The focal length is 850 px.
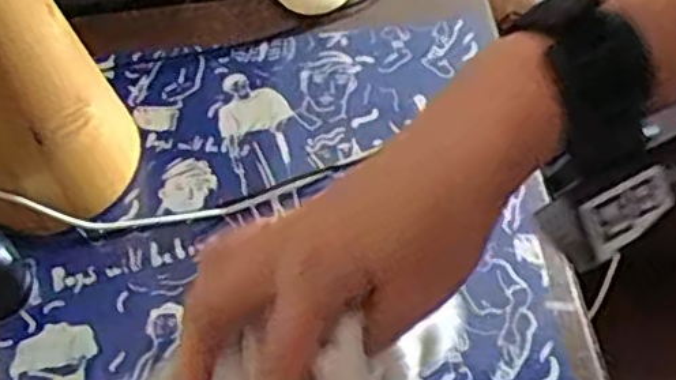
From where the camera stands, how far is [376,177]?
0.985 feet

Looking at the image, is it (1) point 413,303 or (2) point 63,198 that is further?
(2) point 63,198

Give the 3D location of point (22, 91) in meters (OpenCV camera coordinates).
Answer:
(-0.170, -0.053, 0.452)

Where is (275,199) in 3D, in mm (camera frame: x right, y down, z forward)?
(-39, 6, 537)

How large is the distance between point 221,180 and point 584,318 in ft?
0.77

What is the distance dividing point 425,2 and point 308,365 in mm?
391

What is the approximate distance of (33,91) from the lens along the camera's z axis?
45.7 cm

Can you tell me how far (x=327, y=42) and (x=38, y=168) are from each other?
0.23 meters

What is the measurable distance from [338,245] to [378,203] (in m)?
0.02

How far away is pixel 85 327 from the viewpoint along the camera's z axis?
0.49 meters

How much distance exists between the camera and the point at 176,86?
590 millimetres

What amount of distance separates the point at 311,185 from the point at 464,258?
0.797 ft

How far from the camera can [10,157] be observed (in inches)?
18.64

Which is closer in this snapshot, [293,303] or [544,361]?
[293,303]

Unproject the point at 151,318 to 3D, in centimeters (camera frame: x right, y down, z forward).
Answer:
(-10.8, 7.4, 49.6)

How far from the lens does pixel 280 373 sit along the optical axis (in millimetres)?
308

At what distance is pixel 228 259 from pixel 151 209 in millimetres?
227

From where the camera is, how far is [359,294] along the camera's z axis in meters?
0.30

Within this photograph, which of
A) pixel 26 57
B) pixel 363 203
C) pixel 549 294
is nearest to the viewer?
pixel 363 203

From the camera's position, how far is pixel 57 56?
0.47m

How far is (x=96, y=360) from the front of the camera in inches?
18.95

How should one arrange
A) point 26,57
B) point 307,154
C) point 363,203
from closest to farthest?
1. point 363,203
2. point 26,57
3. point 307,154

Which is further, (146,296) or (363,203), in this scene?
(146,296)
